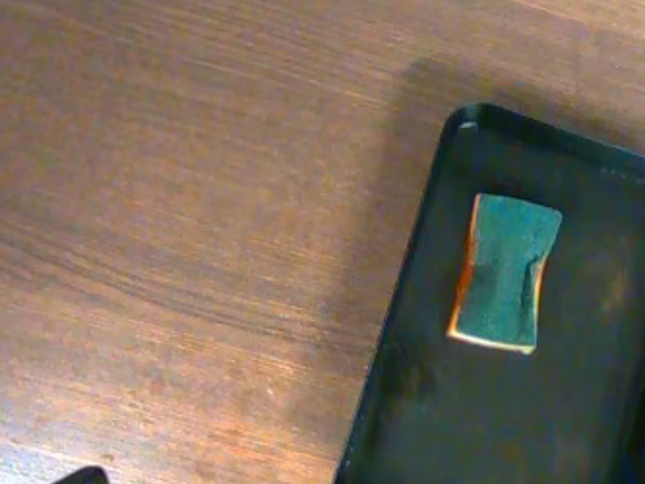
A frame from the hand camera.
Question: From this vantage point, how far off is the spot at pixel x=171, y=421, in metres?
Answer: 0.421 m.

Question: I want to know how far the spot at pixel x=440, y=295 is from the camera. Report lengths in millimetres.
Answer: 411 mm.

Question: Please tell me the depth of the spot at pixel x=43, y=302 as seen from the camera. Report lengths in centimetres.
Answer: 43.7 cm.

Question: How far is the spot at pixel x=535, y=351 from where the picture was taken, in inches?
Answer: 15.8 in.

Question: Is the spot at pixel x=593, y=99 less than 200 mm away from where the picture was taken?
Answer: No.

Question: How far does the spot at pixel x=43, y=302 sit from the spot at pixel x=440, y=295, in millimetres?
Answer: 256 mm.

